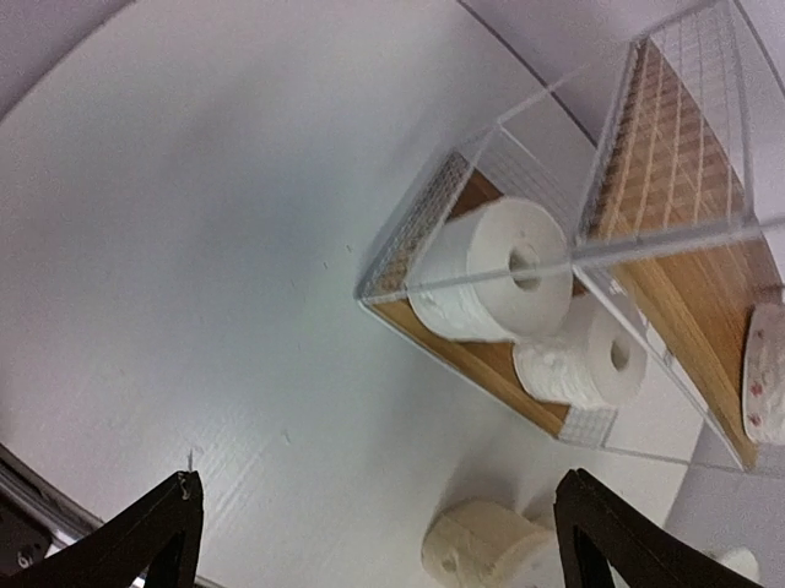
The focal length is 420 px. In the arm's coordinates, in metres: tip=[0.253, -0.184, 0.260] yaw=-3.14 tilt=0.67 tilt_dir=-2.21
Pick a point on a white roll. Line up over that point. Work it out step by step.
White roll: pixel (510, 233)
Where the gripper would land: (244, 373)
Error right in the picture: about 0.178 m
Error up in the picture: about 0.111 m
Picture right, in the arm's axes = (cos(yaw), sin(yaw)) = (cos(-3.14), sin(-3.14)) = (-1.000, -0.002)
Picture up, in the arm's axes = (-sin(yaw), cos(yaw)) = (0.002, -1.000)
Move = error right * picture right + error up * picture up = 0.178 * (-1.000, -0.002) + 0.111 * (0.002, -1.000) = (-0.178, -0.111) m
Target = tip + move = (0.253, -0.184) + (-0.178, -0.111) = (0.075, -0.295) m
Distance to move = sqrt((-0.178)^2 + (-0.111)^2) = 0.210 m
Already lined up (within 0.02 m)? 0.210 >= 0.02, so no
